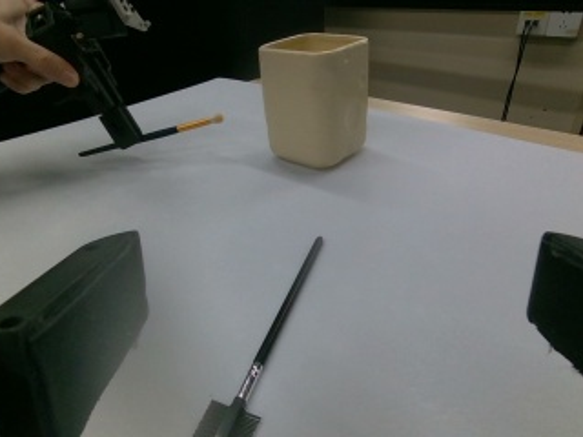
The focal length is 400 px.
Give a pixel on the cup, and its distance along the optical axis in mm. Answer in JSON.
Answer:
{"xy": [316, 86], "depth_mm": 334}

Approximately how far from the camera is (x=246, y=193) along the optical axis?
0.36m

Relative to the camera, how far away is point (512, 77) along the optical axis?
4.352ft

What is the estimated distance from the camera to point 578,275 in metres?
0.08

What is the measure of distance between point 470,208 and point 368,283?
0.400 feet

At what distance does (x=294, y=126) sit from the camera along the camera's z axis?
0.37m

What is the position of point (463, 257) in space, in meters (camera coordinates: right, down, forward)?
(0.116, 0.026, 0.263)

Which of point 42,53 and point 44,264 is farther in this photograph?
point 42,53

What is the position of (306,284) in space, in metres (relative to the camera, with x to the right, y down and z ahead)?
(0.010, 0.043, 0.254)

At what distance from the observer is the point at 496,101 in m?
1.39

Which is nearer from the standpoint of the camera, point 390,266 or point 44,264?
point 390,266

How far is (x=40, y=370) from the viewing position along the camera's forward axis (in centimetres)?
5.5

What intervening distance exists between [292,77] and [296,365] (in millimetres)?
242

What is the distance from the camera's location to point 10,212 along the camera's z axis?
14.26 inches

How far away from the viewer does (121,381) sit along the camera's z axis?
0.20 metres

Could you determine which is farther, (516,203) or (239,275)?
(516,203)

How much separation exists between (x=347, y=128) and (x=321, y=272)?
0.542ft

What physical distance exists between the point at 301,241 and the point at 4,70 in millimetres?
321
